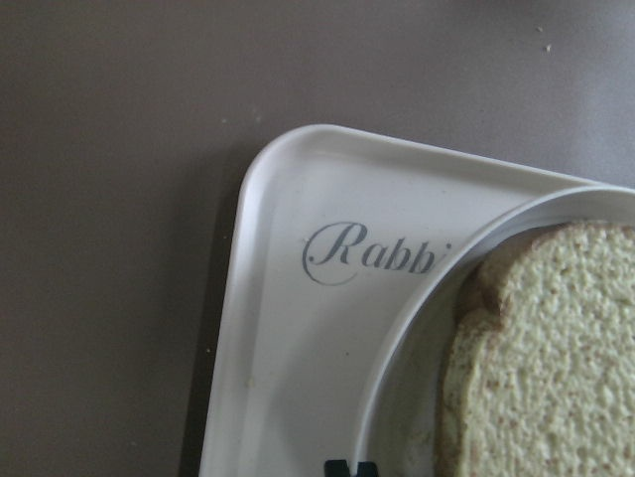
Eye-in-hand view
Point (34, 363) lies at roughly 161 mm from the camera.
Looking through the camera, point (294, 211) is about 187 mm away.
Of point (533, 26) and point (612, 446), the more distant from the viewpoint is point (533, 26).
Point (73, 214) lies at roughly 167 mm from the camera.
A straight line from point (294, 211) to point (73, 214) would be 81 mm long.
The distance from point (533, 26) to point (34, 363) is 261 mm.
